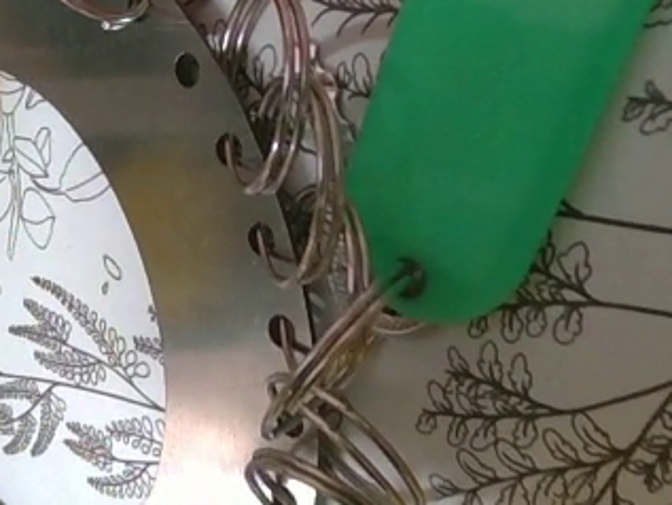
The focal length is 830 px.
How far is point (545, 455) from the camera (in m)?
0.085
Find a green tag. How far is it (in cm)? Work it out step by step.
Location: (526, 9)
Endpoints: (399, 18), (605, 108)
Apparent size = √((605 − 399)² + (108 − 18)²) = 225 px
Actual size ≈ 2.1 cm
Depth = focal length × actual size ÷ apparent size = 830 × 2.1 ÷ 225 = 7.7 cm
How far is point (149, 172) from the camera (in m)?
0.114
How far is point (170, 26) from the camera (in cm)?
10.5
